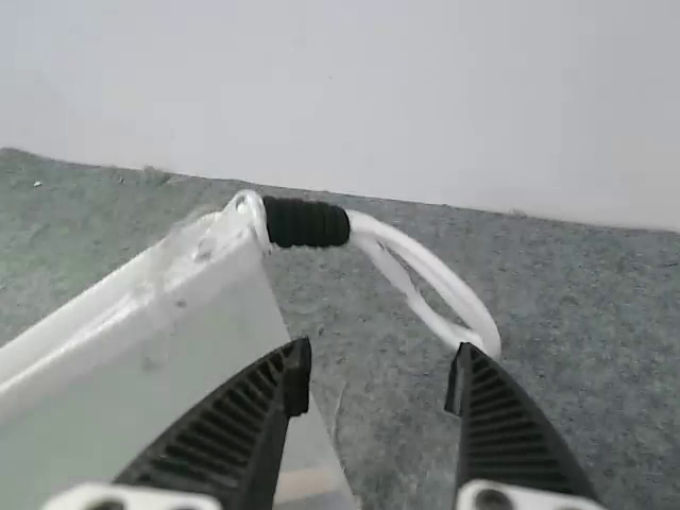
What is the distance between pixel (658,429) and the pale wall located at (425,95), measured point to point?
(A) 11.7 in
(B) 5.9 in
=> (A) 11.7 in
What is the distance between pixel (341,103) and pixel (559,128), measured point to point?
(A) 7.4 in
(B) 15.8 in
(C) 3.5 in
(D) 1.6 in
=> (A) 7.4 in
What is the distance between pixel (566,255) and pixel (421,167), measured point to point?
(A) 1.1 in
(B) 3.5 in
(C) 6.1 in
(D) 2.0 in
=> (C) 6.1 in
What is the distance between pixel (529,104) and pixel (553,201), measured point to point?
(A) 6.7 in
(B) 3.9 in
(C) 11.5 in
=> (B) 3.9 in
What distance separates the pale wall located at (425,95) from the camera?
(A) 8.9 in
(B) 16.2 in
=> (B) 16.2 in
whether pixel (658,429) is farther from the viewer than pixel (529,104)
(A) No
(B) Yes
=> (A) No
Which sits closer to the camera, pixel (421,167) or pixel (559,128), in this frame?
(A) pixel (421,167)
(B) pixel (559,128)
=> (B) pixel (559,128)
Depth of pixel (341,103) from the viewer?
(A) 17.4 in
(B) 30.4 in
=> (A) 17.4 in
